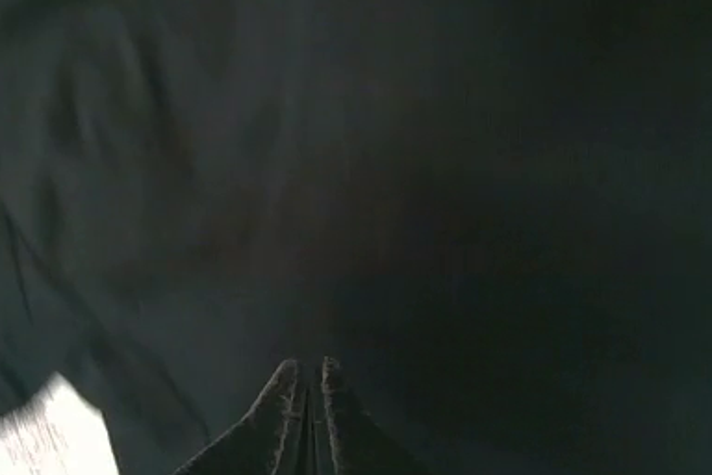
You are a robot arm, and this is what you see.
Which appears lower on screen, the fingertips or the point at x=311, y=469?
the point at x=311, y=469

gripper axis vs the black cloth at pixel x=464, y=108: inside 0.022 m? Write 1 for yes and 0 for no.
0

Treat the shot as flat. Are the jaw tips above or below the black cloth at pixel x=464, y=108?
below

